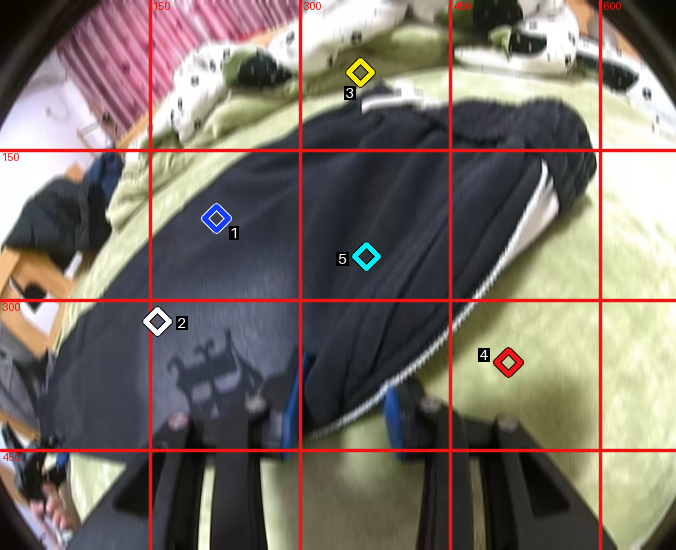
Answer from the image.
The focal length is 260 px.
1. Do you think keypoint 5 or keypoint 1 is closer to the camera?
Keypoint 5.
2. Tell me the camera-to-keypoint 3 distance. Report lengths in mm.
~421 mm.
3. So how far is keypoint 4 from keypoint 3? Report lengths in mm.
~599 mm.
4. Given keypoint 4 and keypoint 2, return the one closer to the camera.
Keypoint 4.
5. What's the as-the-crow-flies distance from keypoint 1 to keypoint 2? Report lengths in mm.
~128 mm.
